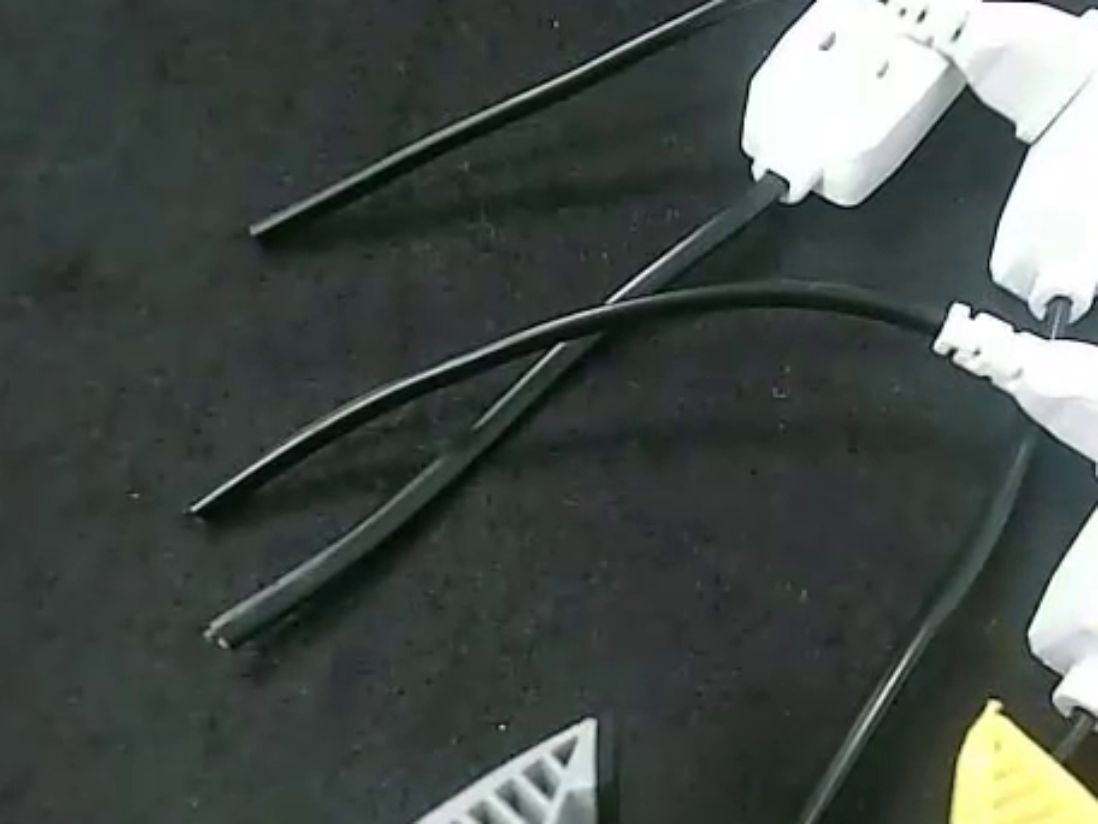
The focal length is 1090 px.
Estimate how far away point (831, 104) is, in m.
0.198
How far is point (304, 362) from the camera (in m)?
0.193
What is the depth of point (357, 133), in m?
0.212
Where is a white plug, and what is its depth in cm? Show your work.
Position in the image: (846, 95)
Endpoints: (773, 51), (905, 161)
Apparent size = √((905 − 773)² + (161 − 51)²) = 172 px
Actual size ≈ 3.1 cm
Distance from the camera = focal length × actual size ÷ apparent size = 1090 × 3.1 ÷ 172 = 19.6 cm
